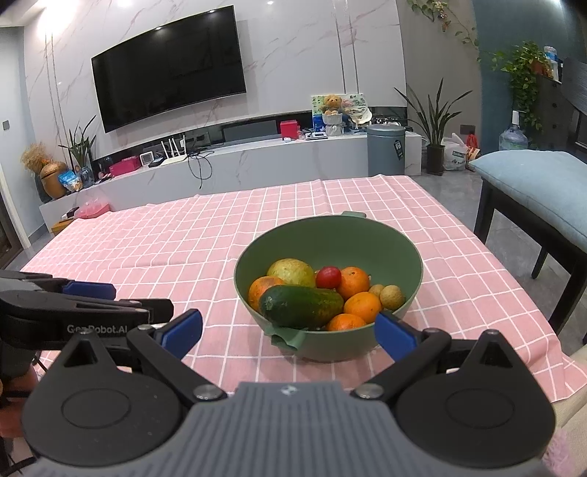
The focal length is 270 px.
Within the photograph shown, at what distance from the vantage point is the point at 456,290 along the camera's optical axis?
1.011 feet

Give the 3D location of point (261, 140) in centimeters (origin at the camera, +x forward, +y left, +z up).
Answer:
(183.4, 19.8, 76.4)

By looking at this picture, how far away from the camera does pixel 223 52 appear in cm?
144.9

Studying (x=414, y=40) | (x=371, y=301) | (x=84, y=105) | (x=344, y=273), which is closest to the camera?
(x=371, y=301)

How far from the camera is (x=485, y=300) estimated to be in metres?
0.28

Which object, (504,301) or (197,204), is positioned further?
(197,204)

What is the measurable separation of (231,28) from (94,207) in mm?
1679

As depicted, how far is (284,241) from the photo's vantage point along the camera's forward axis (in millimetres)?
332

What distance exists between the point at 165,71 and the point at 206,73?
1.008 ft

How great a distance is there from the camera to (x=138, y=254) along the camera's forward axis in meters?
0.51

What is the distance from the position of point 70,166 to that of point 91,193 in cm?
50.1

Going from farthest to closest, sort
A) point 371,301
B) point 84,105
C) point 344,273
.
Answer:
point 84,105
point 344,273
point 371,301

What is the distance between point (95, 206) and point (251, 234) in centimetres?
199.0

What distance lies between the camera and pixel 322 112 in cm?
172.6

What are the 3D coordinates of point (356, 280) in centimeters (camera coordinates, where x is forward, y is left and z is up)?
(28.7, -7.1, -3.3)

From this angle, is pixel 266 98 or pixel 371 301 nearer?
pixel 371 301

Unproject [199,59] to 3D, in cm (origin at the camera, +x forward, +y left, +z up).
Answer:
(146.6, 60.5, 127.9)

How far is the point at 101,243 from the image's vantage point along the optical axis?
582 millimetres

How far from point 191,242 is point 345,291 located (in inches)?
13.30

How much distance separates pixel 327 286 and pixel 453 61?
222.2 centimetres

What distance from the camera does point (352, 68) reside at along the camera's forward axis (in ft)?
5.19

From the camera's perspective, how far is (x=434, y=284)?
12.79 inches

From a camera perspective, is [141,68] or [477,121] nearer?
[141,68]
